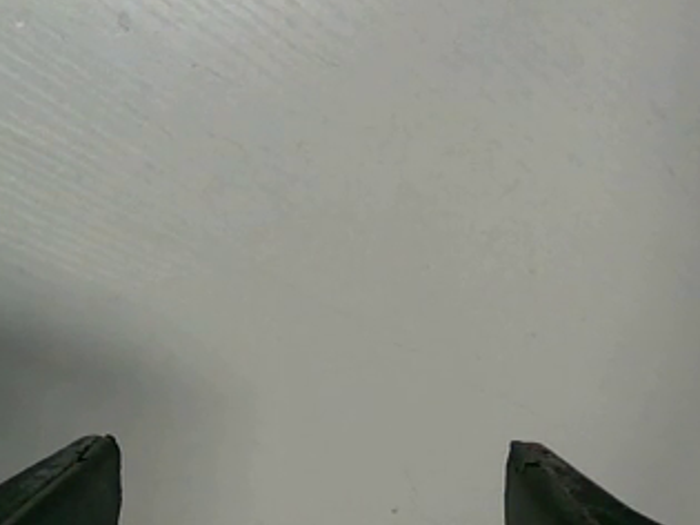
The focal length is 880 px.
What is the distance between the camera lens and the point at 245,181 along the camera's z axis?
0.253 m

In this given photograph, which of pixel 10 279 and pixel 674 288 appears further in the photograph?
pixel 674 288

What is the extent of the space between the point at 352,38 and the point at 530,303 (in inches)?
4.67

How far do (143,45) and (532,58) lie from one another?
0.408 ft

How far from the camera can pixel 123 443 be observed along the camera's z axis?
26.0cm

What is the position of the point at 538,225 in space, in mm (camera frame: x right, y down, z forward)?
(66, -12, 308)

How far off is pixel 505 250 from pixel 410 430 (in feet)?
0.236

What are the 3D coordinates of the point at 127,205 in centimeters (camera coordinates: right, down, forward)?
(-6.0, -1.5, 24.0)

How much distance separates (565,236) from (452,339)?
0.182 feet

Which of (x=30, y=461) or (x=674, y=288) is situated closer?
(x=30, y=461)

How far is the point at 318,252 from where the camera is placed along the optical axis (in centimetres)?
27.1

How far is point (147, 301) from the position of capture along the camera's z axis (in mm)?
250

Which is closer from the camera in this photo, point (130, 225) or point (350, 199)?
point (130, 225)

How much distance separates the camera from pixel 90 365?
0.814ft

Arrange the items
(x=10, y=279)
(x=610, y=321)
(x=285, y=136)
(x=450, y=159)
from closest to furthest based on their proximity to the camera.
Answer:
(x=10, y=279) < (x=285, y=136) < (x=450, y=159) < (x=610, y=321)

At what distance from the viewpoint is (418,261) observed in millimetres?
290

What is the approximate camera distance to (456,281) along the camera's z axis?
0.982 feet

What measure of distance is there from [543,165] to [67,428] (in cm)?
17.6

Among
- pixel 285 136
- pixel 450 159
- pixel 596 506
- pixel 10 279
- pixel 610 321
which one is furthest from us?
pixel 610 321

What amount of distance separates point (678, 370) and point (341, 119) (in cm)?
19.8

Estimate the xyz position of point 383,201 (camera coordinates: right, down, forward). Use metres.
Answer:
(0.010, -0.018, 0.276)

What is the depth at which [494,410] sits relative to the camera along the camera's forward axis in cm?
32.7

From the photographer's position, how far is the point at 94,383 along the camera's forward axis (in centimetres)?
25.0
